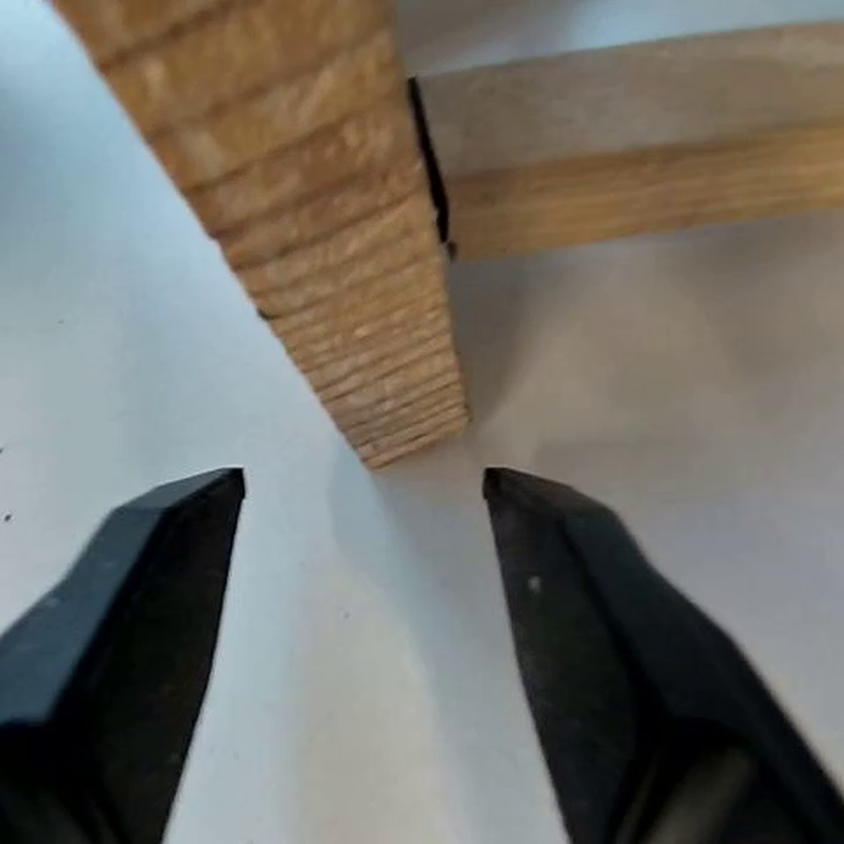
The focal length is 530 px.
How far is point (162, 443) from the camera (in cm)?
12.7
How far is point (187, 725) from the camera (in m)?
0.075
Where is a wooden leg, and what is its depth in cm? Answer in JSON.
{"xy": [271, 106], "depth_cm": 4.6}
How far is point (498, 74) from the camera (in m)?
0.121
